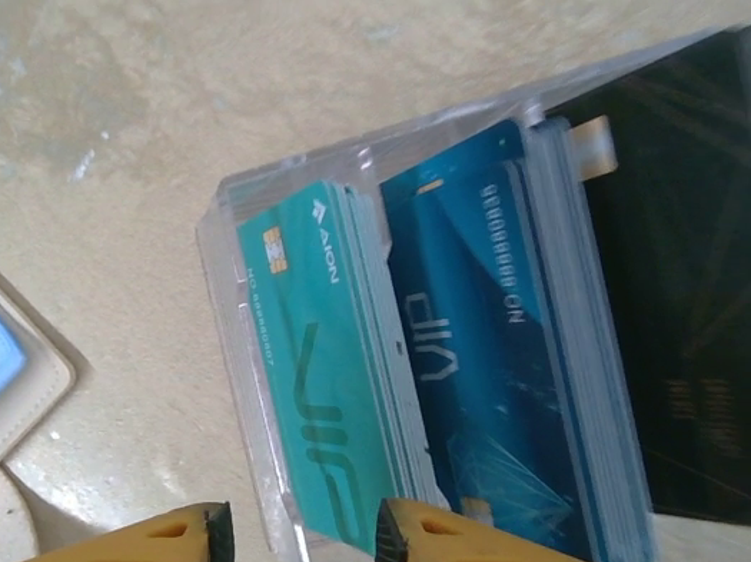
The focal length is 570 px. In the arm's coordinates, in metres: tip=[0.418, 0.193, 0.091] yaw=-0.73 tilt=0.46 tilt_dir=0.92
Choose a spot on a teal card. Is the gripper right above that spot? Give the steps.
Teal card: pixel (312, 383)
Where the gripper would land: (313, 457)
Error right in the image ≈ 0.000 m
Error up in the image ≈ 0.018 m
Image right, in the arm's axes = (cos(yaw), sin(yaw)) = (cos(-0.73), sin(-0.73)) = (0.745, -0.667)
Image up, in the arm's axes = (-sin(yaw), cos(yaw)) = (0.667, 0.745)
Move = error right × image right + error up × image up = 0.000 × (0.745, -0.667) + 0.018 × (0.667, 0.745) = (0.012, 0.013) m
New position = tip + move = (0.418, 0.193) + (0.012, 0.013) = (0.430, 0.206) m
Length of the move = √(0.012² + 0.013²) = 0.018 m
Lined up (within 0.02 m)? 0.018 < 0.02, so yes
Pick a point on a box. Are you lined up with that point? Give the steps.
Box: pixel (262, 240)
Where the gripper would land: (313, 457)
Error right in the image ≈ -0.013 m
Error up in the image ≈ 0.054 m
Image right, in the arm's axes = (cos(yaw), sin(yaw)) = (cos(-0.73), sin(-0.73)) = (0.745, -0.667)
Image up, in the arm's axes = (-sin(yaw), cos(yaw)) = (0.667, 0.745)
Move = error right × image right + error up × image up = -0.013 × (0.745, -0.667) + 0.054 × (0.667, 0.745) = (0.026, 0.049) m
New position = tip + move = (0.418, 0.193) + (0.026, 0.049) = (0.444, 0.242) m
Length of the move = √(0.026² + 0.049²) = 0.055 m
Lined up (within 0.02 m)? 0.055 ≥ 0.02, so no
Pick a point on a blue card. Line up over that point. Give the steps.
Blue card: pixel (477, 369)
Where the gripper would land: (313, 457)
Error right in the image ≈ 0.035 m
Error up in the image ≈ 0.023 m
Image right, in the arm's axes = (cos(yaw), sin(yaw)) = (cos(-0.73), sin(-0.73)) = (0.745, -0.667)
Image up, in the arm's axes = (-sin(yaw), cos(yaw)) = (0.667, 0.745)
Move = error right × image right + error up × image up = 0.035 × (0.745, -0.667) + 0.023 × (0.667, 0.745) = (0.041, -0.006) m
New position = tip + move = (0.418, 0.193) + (0.041, -0.006) = (0.459, 0.187) m
Length of the move = √(0.041² + (-0.006)²) = 0.041 m
Already lined up (within 0.02 m)? 0.041 ≥ 0.02, so no
